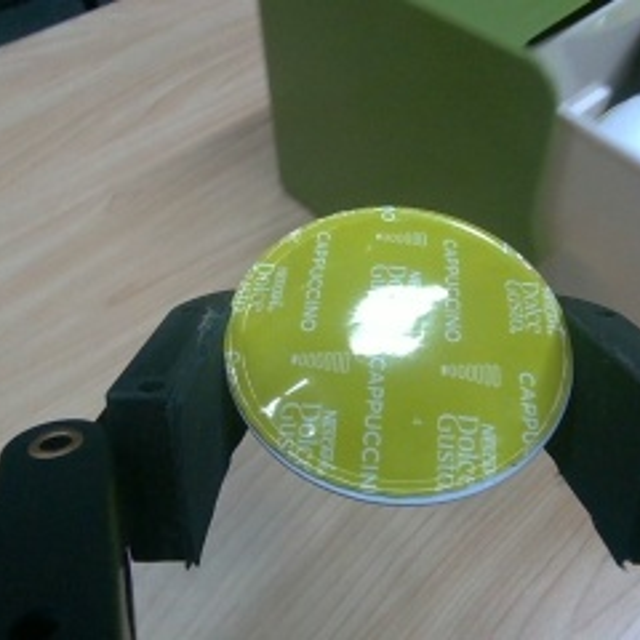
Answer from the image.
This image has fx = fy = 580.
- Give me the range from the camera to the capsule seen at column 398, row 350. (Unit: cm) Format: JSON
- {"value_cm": 9.2}
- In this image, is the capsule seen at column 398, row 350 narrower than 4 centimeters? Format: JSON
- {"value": false}
